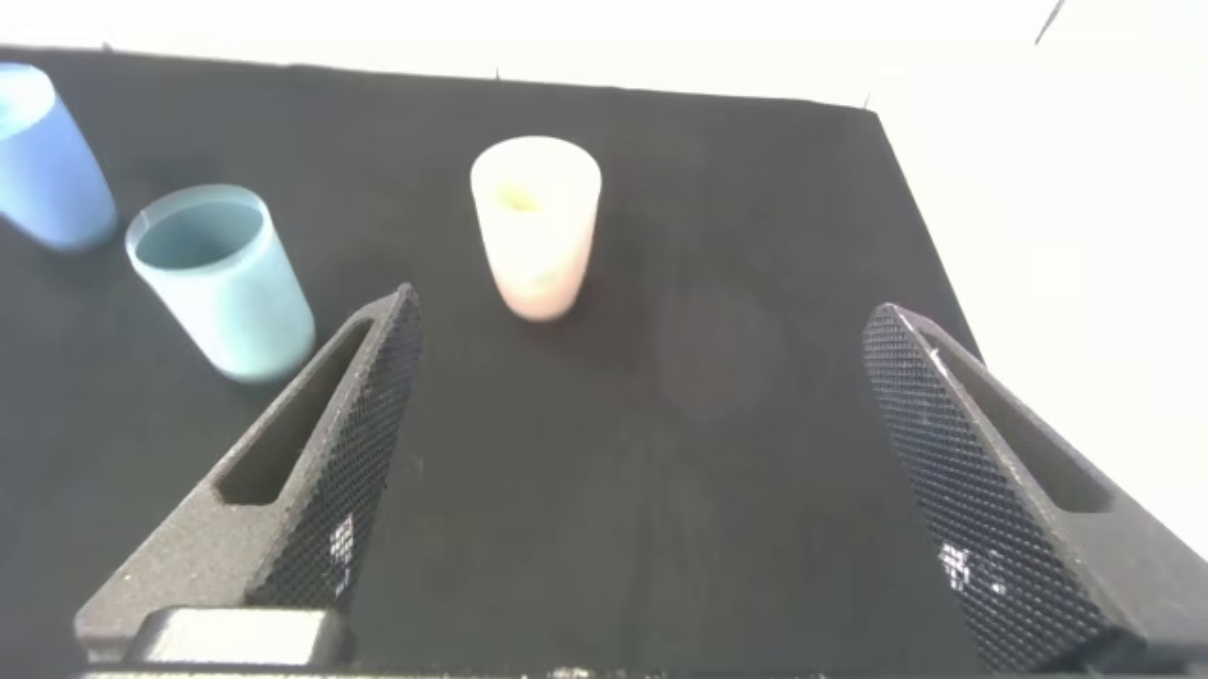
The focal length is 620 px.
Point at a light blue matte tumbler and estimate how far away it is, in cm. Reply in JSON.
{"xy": [40, 155], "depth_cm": 39.9}
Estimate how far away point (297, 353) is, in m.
0.400
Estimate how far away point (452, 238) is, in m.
0.490
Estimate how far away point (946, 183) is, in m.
0.575
